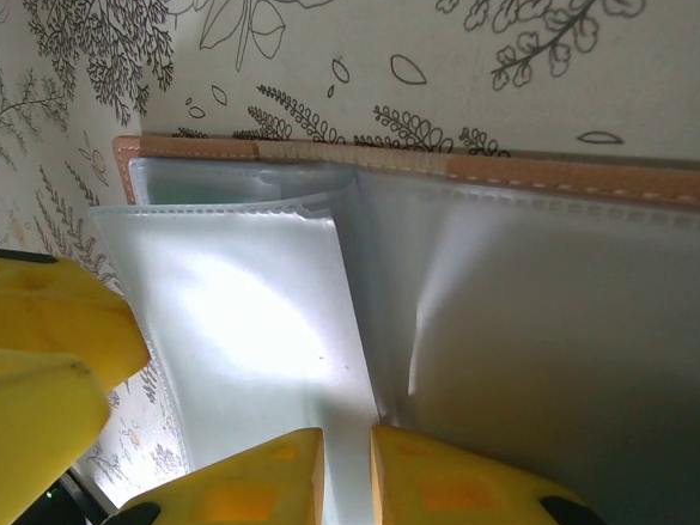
Q: what's the real distance pixel x=98, y=419 to pixel x=37, y=261
Report lengths in m. Return JSON.
A: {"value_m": 0.057}
Q: Pixel x=428, y=366 closer than 0.04 meters to the lens? Return JSON.
A: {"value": false}
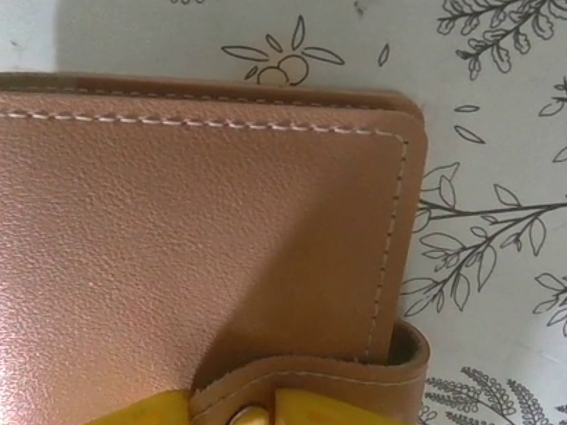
Q: what's the real distance pixel x=429, y=105 to pixel x=267, y=206
Report lengths in m. Return JSON.
A: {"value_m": 0.035}
Q: Pixel x=267, y=206 closer than 0.04 meters to the lens? Return JSON.
A: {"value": false}
